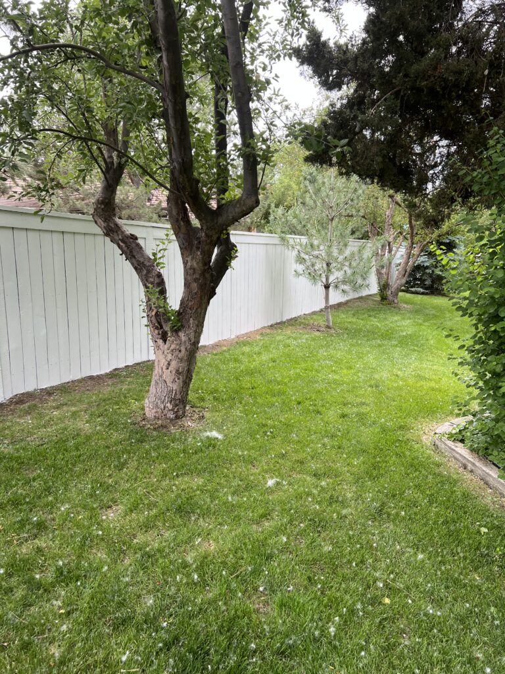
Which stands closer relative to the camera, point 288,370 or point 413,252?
point 288,370

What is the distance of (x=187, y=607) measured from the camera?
1678 mm

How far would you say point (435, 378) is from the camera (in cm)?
502

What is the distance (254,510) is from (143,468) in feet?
2.86

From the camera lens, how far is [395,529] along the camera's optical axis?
224 centimetres

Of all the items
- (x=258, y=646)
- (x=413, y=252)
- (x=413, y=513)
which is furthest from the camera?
(x=413, y=252)

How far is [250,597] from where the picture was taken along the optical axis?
176 centimetres

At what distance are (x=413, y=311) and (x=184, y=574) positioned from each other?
10.0 metres

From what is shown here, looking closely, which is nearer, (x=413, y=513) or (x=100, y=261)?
(x=413, y=513)

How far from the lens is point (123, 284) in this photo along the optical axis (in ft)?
15.6

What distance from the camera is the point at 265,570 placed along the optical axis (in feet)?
6.23

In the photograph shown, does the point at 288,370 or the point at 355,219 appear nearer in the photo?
the point at 288,370

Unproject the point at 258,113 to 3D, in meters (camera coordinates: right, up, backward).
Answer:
(0.04, 1.63, -2.88)

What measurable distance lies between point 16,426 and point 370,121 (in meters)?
3.78

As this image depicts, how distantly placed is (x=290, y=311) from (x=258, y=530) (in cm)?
688

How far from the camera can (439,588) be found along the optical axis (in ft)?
6.10

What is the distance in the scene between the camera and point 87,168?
339cm

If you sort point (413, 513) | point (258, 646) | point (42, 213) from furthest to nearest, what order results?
point (42, 213) > point (413, 513) > point (258, 646)

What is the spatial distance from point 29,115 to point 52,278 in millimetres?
1809

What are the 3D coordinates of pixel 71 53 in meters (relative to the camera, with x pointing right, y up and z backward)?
(-1.24, 1.94, -2.70)

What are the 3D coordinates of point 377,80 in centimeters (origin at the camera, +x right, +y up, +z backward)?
(100, 204, -314)

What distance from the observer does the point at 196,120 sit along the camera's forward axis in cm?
325

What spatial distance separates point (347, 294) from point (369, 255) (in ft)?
3.21
